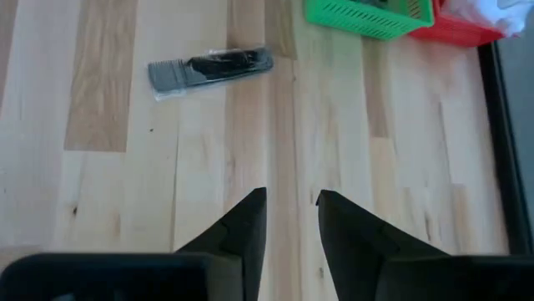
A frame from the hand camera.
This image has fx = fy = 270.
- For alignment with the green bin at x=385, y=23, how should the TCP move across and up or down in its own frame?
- right: 5.0 in; up: 3.3 in
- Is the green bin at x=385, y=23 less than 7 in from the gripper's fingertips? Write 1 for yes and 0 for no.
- 0
